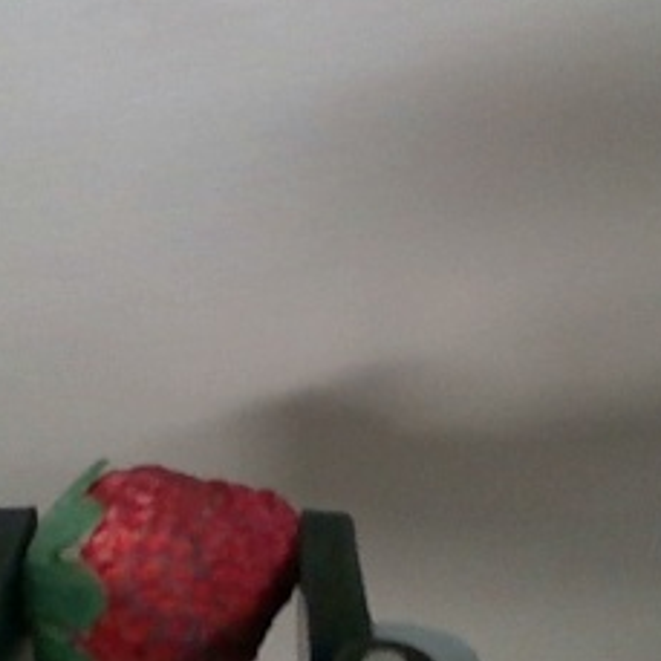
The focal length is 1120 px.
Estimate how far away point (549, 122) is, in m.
0.189
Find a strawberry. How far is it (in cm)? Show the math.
Pixel: (160, 587)
Edges: (28, 587), (285, 600)
Span in the image = √((285 - 28)² + (600 - 587)²) = 257 px
Physical span ≈ 3.2 cm
Depth = focal length × physical span / span in the image = 1120 × 3.2 / 257 = 13.9 cm
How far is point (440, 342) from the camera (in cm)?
19.9
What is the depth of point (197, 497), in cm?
14.0
